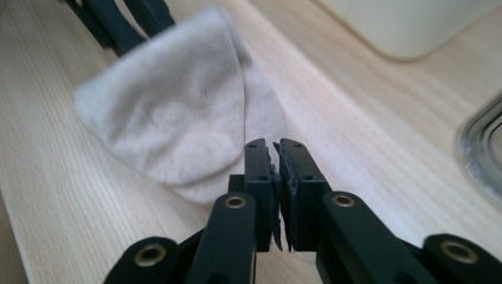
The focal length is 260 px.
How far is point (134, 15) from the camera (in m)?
0.14
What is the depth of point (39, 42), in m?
0.19
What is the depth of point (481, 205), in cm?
13.5
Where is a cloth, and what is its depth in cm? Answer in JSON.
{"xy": [166, 139], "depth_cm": 13.0}
